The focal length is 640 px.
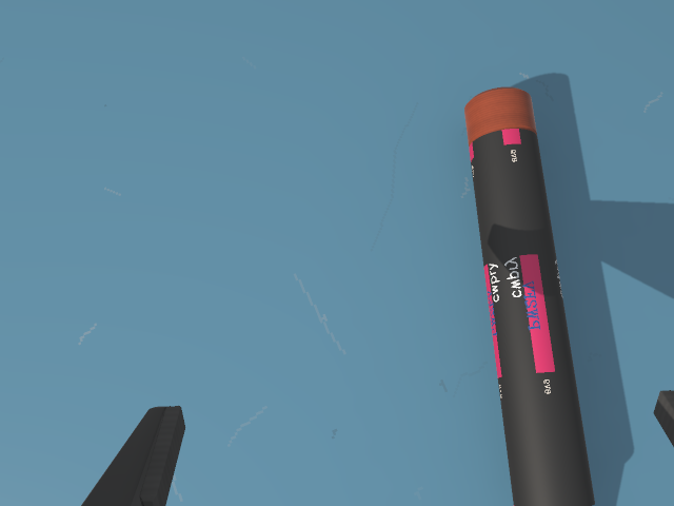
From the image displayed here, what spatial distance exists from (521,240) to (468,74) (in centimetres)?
5.5

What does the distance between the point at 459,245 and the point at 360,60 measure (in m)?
0.058

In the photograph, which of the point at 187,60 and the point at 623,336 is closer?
the point at 623,336

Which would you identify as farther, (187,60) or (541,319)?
(187,60)

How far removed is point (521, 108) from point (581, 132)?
0.082ft

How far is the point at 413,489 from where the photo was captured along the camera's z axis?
0.145 meters

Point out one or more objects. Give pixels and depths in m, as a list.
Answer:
- marker (526, 305): 0.139 m

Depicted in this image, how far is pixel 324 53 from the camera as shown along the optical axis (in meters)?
0.175

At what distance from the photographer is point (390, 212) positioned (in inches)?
6.39

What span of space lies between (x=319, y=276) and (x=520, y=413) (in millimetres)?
56

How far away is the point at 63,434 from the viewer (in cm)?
15.0

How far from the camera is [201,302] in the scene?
0.157 meters

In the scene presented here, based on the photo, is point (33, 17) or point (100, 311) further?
point (33, 17)

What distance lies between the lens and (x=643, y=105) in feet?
0.552

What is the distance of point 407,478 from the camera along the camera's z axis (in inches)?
5.72

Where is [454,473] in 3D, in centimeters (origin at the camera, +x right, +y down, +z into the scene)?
(2.7, 5.0, 14.5)

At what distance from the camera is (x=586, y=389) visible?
0.490 feet

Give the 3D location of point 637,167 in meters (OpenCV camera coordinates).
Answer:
(0.077, -0.022, 0.164)
